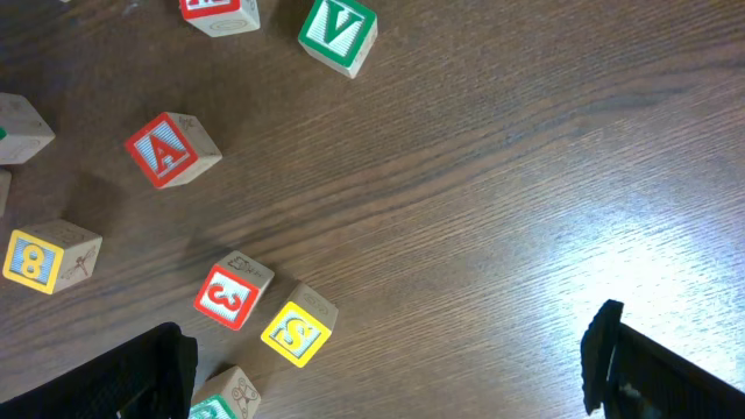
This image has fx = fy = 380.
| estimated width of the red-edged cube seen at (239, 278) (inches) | 1.2 |
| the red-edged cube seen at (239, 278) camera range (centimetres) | 21.0 |
